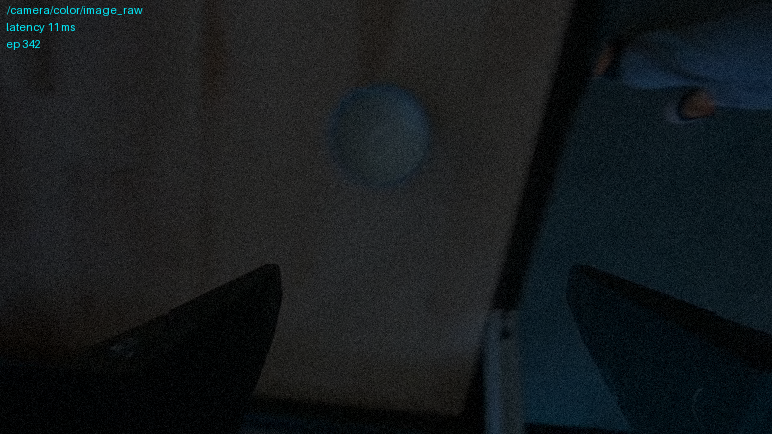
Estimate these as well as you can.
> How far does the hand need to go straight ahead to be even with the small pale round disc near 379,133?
Looks like 14.4cm.
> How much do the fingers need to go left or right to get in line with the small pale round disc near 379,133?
Around 1.6cm to the left.
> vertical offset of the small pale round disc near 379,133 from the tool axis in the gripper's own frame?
2.4cm up relative to the gripper axis.
